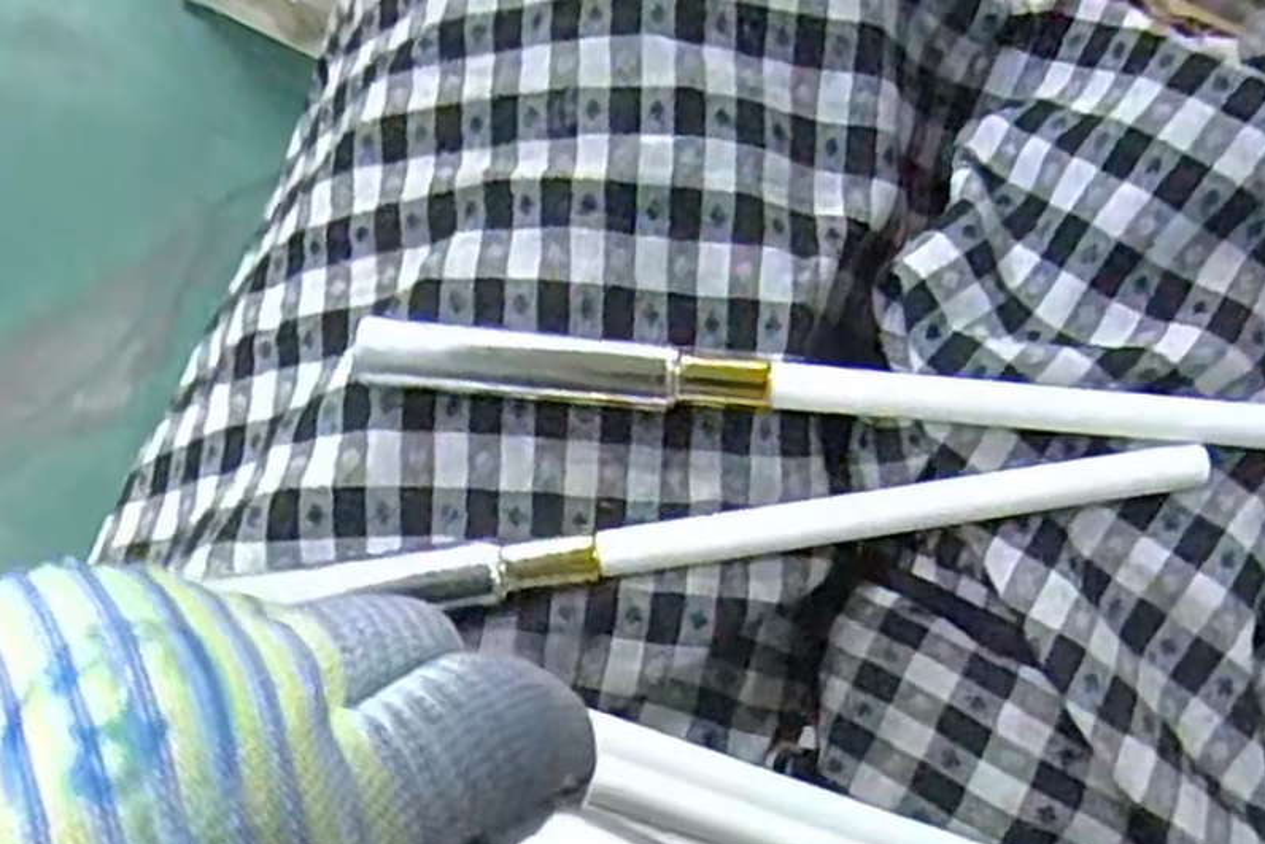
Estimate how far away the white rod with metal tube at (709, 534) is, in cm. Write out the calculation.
Edges: (269, 603), (1211, 472)
True size ≈ 20.8 cm
Size in the image = √((1211 − 269)² + (603 − 472)²) = 951 px
Focal length ≈ 1220 px
Depth = focal length × true size ÷ size in the image = 1220 × 20.8 ÷ 951 = 26.7 cm
